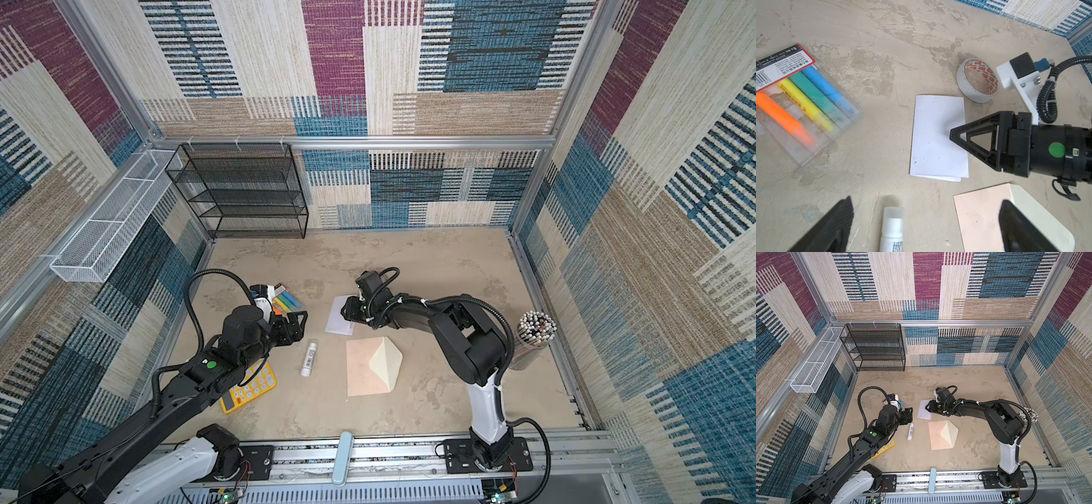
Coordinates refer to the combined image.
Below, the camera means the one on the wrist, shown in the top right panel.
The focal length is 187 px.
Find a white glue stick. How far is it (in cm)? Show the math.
Position in the image: (891, 246)
Endpoints: (880, 241), (902, 242)
Apparent size = sqrt((902 - 880)**2 + (242 - 241)**2) = 22 px
Real size ~ 2.5 cm
Depth = focal length * real size / apparent size = 187 * 2.5 / 22 = 21.2 cm
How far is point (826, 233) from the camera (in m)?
0.074
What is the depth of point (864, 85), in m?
0.299
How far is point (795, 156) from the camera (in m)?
0.223
